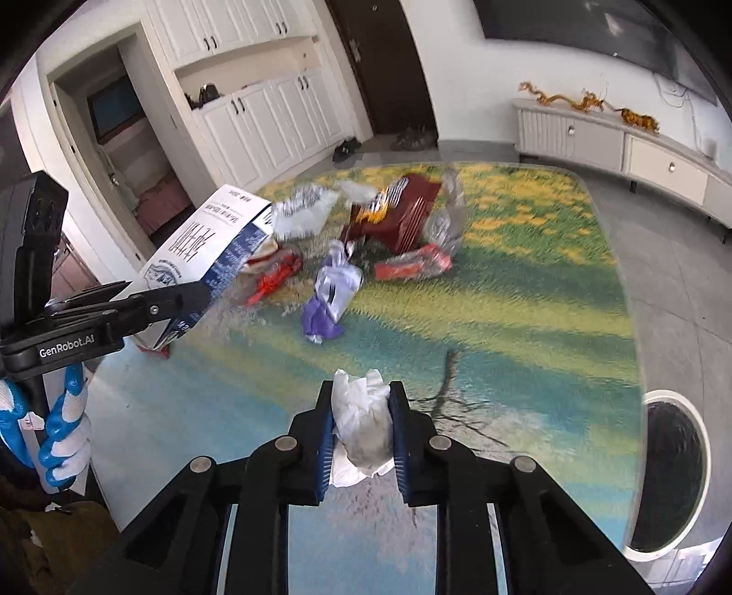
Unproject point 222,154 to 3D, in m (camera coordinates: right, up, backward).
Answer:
(-0.980, 1.159, -1.569)

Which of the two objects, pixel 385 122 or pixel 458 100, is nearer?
pixel 458 100

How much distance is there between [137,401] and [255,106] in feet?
7.378

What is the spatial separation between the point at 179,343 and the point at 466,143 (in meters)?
1.998

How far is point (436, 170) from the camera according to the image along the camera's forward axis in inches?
14.20

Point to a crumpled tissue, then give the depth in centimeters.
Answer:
[362, 421], 9.8 centimeters

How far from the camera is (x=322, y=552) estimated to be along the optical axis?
0.106 m

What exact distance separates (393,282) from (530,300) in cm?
10.6

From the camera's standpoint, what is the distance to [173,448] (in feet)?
0.564

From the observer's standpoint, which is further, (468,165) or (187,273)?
(468,165)

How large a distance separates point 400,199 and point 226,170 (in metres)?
2.008

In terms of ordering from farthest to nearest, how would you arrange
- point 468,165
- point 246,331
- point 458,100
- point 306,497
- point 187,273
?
point 458,100 > point 468,165 > point 246,331 > point 187,273 > point 306,497

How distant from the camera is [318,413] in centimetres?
9.0

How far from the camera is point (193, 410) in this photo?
19.2 centimetres

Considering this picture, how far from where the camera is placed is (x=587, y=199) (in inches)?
8.86

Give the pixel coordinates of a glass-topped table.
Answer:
(572, 321)

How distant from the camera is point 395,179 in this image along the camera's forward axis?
373 mm

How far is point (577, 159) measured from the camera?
37.71 inches

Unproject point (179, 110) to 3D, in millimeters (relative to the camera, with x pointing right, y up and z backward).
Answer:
(-1198, 1373, -1164)
